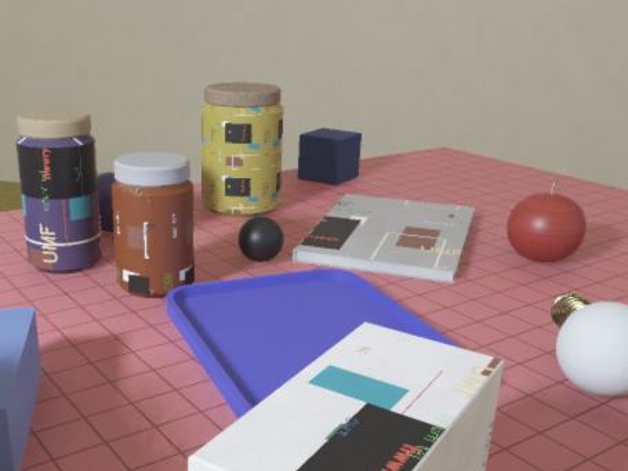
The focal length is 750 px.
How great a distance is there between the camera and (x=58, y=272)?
606mm

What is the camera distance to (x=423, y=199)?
0.879 metres

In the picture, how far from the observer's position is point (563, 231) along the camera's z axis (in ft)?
2.165

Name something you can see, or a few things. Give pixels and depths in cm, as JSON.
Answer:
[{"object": "bulb", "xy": [605, 345], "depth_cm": 44.0}, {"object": "book", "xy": [389, 238], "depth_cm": 70.5}, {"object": "ball", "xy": [260, 239], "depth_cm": 63.7}]

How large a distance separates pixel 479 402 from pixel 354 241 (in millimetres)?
413

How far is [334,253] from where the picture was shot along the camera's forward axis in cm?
65.8

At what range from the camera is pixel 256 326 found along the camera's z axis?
525mm

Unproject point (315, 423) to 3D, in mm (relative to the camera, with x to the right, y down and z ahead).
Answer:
(1, 63, 250)

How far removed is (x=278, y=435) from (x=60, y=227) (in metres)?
0.405

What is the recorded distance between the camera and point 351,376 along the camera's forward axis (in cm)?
28.3

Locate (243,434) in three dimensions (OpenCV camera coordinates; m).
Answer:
(-0.023, 0.065, 0.241)

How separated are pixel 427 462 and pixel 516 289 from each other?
41.1cm

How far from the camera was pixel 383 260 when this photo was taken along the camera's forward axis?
2.121 feet

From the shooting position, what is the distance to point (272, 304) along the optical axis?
564 mm
